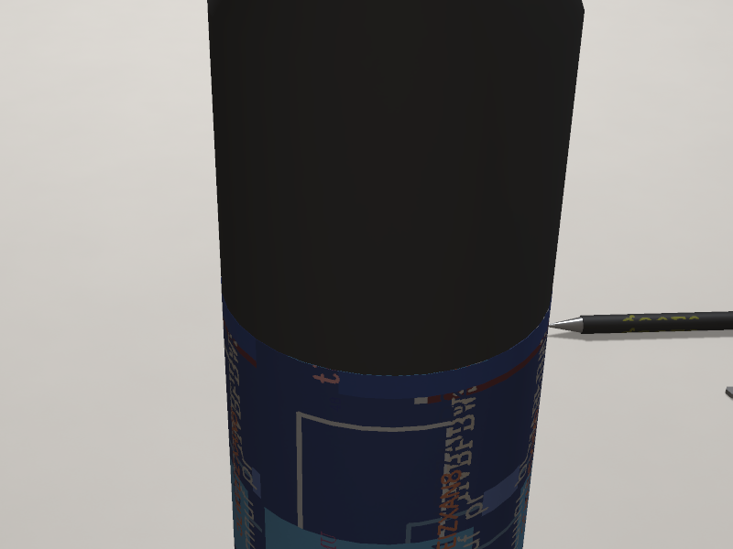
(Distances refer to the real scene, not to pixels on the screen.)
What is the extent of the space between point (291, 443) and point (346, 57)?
0.107 m

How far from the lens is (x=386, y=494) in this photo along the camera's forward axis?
1.043 ft

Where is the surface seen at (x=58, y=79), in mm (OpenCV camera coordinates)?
(-203, -129, 828)

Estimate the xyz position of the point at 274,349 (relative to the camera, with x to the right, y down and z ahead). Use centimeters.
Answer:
(-2.2, 1.8, 30.6)

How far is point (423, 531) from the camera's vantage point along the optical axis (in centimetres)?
32.6

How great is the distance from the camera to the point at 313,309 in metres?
0.293

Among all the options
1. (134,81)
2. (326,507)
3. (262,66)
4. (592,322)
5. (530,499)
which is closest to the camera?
(262,66)

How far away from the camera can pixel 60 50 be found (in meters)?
0.870

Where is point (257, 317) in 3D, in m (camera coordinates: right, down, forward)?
(-0.027, 0.011, 0.306)

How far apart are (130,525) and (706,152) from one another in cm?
43.9

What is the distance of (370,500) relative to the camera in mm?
319

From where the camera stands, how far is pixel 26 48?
2.860 ft

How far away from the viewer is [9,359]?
0.563 m

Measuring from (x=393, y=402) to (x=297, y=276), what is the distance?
4.0 centimetres

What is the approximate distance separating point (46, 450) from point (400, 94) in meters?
0.305

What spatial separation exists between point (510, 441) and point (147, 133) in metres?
0.484

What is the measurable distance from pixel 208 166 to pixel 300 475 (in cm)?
42.6

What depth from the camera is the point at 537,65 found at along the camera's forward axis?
0.269 meters

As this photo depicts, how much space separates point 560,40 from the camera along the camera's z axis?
273 millimetres

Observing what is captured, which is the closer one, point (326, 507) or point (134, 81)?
point (326, 507)

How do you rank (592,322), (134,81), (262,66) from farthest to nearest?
(134,81), (592,322), (262,66)

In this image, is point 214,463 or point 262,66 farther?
point 214,463

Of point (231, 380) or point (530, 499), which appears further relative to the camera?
point (530, 499)
